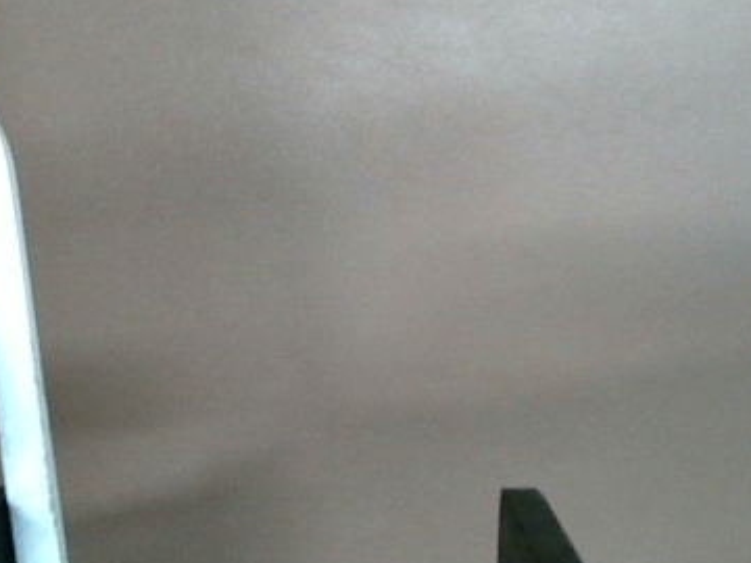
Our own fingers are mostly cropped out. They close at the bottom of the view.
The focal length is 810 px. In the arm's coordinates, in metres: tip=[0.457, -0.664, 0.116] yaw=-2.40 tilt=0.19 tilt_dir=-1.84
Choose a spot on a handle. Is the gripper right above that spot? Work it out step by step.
Handle: at (17, 351)
Spot straight below the gripper: (229, 415)
Gap right in the image ≈ -0.044 m
Gap up in the image ≈ 0.043 m
Image right, in the arm's axes = (cos(yaw), sin(yaw)) = (cos(-2.40), sin(-2.40)) = (-0.737, -0.675)
Image up, in the arm's axes = (-sin(yaw), cos(yaw)) = (0.675, -0.737)
Move = gap right × image right + gap up × image up = -0.044 × (-0.737, -0.675) + 0.043 × (0.675, -0.737) = (0.061, -0.002) m
Target = tip + move = (0.457, -0.664) + (0.061, -0.002) = (0.518, -0.666) m
Distance to move = √(0.061² + (-0.002)²) = 0.061 m
Lined up (within 0.02 m)? 0.061 ≥ 0.02, so no
